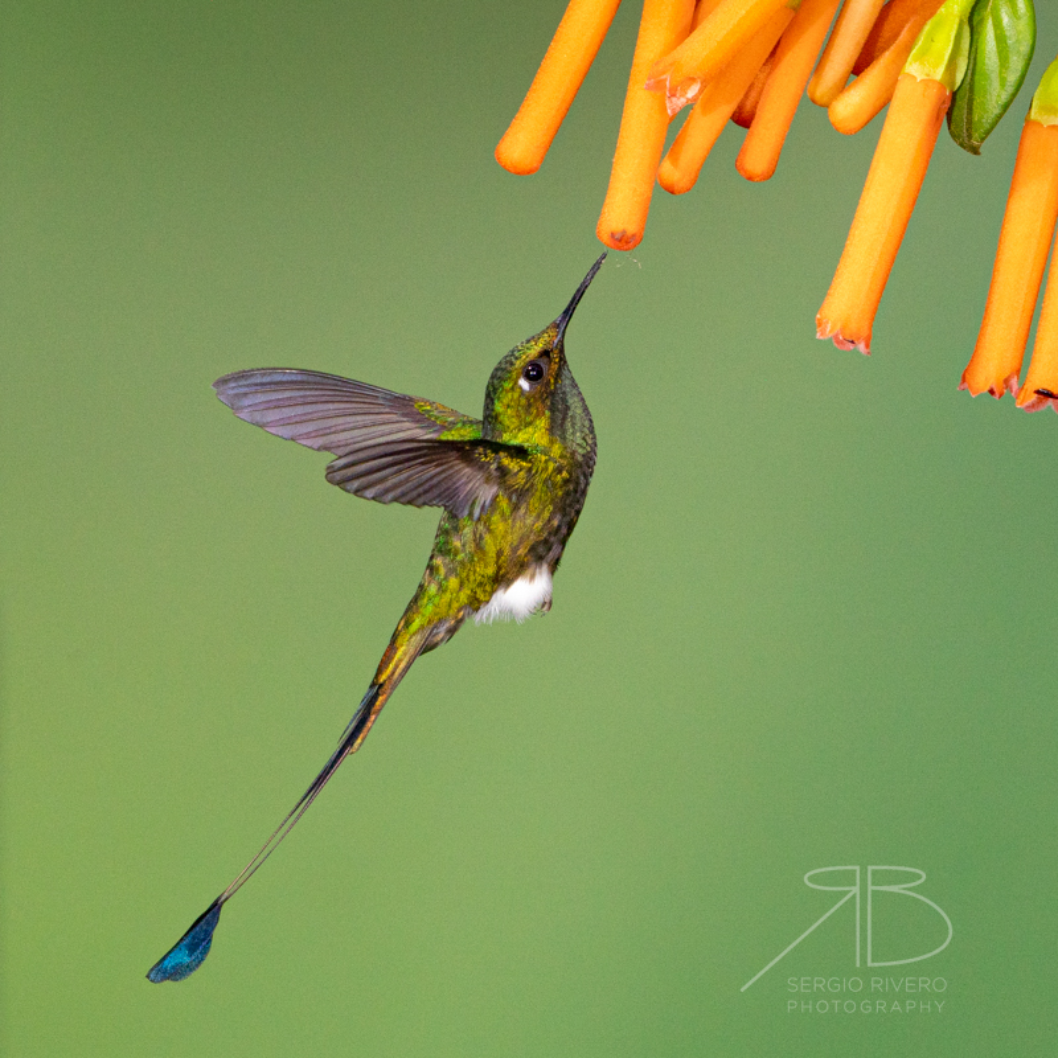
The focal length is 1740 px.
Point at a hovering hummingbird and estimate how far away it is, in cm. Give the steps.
Pixel: (448, 471)
Opposite edges: (179, 979), (602, 259)
Span in pixels = sqrt((602 - 179)^2 + (979 - 259)^2) = 835 px
Actual span: about 11.5 cm
Distance from the camera = focal length * actual span / span in pixels = 1740 * 11.5 / 835 = 24.0 cm
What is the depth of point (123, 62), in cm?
34.8
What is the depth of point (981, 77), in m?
0.178
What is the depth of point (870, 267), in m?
0.181
